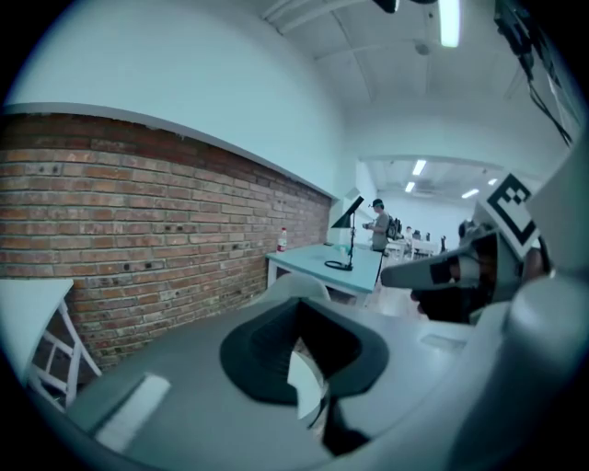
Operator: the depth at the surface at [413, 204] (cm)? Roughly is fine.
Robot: 526
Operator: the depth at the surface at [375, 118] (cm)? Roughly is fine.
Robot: 162
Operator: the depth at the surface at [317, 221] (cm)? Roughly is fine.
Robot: 174
